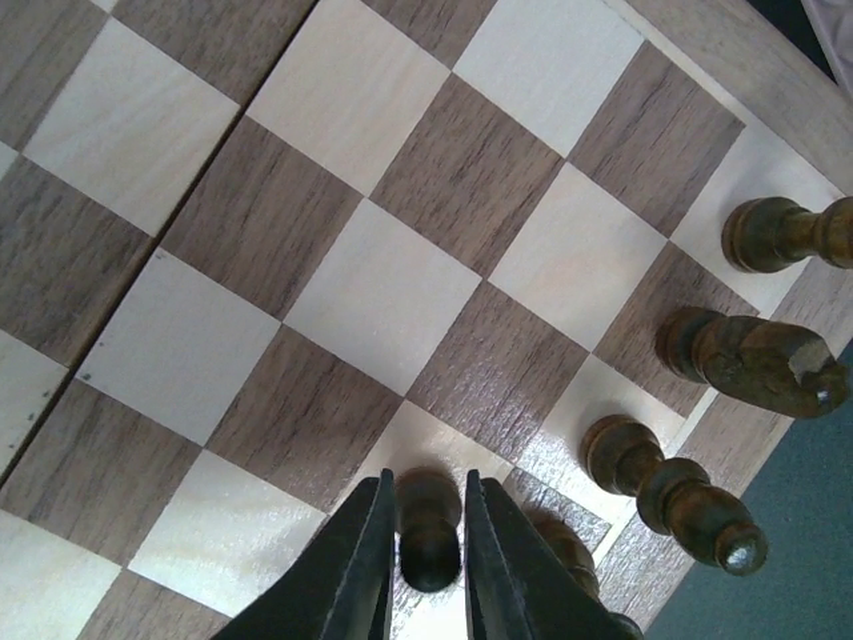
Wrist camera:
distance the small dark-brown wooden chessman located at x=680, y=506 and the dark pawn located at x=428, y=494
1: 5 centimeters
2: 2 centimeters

1: 5 centimeters

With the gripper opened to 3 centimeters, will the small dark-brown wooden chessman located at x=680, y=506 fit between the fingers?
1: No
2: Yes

2: Yes

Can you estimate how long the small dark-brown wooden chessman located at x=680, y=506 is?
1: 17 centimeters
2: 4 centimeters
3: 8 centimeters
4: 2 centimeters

2: 4 centimeters

